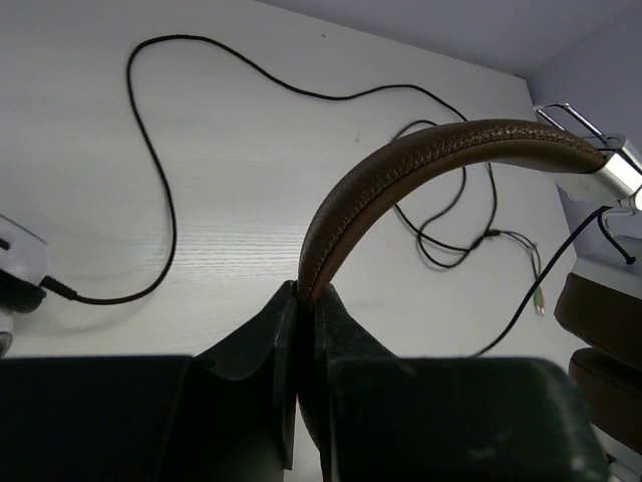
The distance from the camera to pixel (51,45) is 0.378 meters.
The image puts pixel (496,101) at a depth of 0.719 meters.
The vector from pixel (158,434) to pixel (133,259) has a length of 0.368 meters.
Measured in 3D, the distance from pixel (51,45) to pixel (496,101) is 0.679 meters.
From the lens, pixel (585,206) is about 0.709 meters away.
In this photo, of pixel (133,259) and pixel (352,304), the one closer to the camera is pixel (133,259).
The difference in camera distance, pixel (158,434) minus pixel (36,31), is -0.342 meters.
